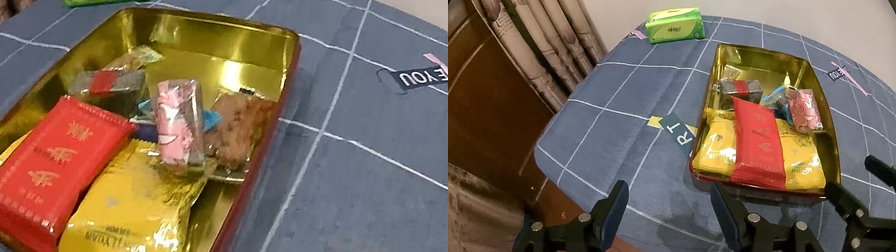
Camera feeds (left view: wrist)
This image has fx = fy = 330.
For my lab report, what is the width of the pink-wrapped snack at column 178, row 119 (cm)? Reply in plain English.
The physical width of the pink-wrapped snack at column 178, row 119 comes out to 2.5 cm.
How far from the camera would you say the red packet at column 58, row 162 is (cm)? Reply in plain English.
Along the camera's viewing axis, the red packet at column 58, row 162 is 18.1 cm out.
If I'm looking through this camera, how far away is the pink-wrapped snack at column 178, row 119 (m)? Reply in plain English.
The range from the camera to the pink-wrapped snack at column 178, row 119 is 0.171 m.
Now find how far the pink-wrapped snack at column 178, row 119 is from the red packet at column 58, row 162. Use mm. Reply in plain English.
A straight line from the red packet at column 58, row 162 to the pink-wrapped snack at column 178, row 119 would be 75 mm long.
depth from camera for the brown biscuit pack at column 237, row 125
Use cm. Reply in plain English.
The distance between the lens and the brown biscuit pack at column 237, row 125 is 21.1 cm.
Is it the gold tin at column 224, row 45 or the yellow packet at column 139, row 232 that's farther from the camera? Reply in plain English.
Of the pair the gold tin at column 224, row 45 and the yellow packet at column 139, row 232, the one farther out is the gold tin.
